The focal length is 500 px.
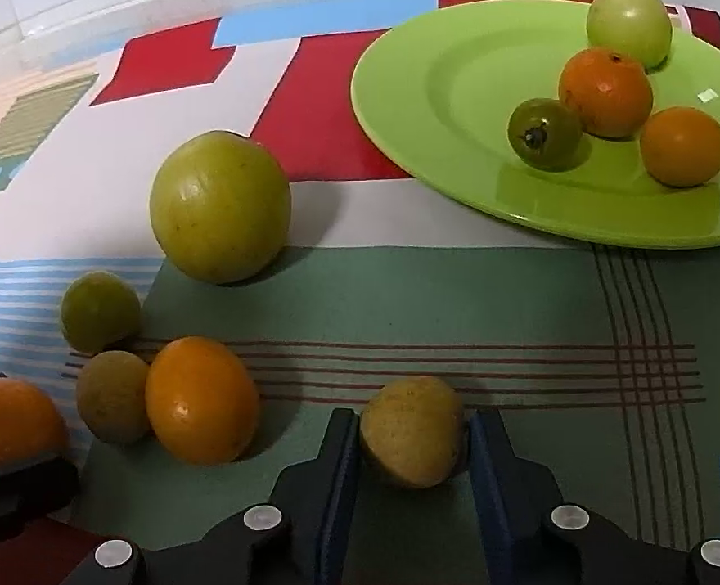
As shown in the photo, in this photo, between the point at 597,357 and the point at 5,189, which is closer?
the point at 597,357

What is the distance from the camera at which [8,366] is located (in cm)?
16.6

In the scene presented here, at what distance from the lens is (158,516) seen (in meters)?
0.124

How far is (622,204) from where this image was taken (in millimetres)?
156

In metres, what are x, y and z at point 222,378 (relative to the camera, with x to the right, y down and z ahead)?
(-0.034, 0.021, 0.121)

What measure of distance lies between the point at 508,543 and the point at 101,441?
0.418 feet

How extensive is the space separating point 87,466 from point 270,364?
0.070 m

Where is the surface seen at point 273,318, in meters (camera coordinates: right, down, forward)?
(-0.028, 0.008, 0.162)

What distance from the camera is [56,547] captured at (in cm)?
11.9

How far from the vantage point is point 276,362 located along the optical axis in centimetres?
15.2

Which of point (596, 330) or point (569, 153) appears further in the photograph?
point (569, 153)

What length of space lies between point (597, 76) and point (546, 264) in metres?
0.089

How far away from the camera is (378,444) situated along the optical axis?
110 millimetres

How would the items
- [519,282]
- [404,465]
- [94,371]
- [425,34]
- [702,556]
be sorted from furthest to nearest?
1. [425,34]
2. [519,282]
3. [94,371]
4. [404,465]
5. [702,556]

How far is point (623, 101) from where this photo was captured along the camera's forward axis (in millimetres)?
174

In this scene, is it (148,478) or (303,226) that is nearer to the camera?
(148,478)

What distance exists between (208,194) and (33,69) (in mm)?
394

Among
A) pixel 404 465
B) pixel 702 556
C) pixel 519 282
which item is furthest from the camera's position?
pixel 519 282

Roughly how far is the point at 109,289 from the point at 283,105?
0.145m

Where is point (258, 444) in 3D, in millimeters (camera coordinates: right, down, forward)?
(-29, 42, 135)

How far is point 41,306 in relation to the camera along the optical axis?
184 mm

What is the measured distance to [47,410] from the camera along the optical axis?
0.126 m

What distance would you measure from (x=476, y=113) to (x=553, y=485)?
17.4 cm
